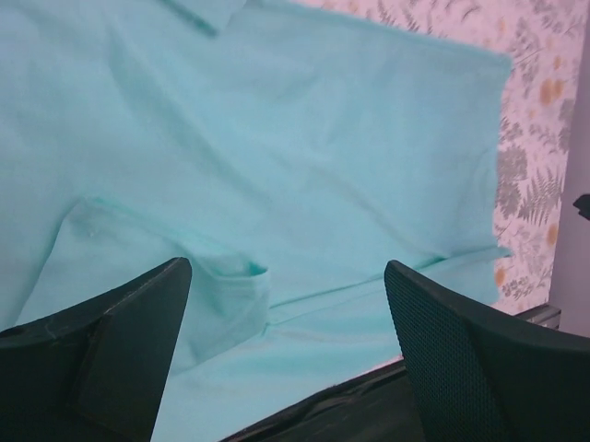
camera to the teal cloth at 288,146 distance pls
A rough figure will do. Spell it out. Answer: Two hundred ninety-five millimetres
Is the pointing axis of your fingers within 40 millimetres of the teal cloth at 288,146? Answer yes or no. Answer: No
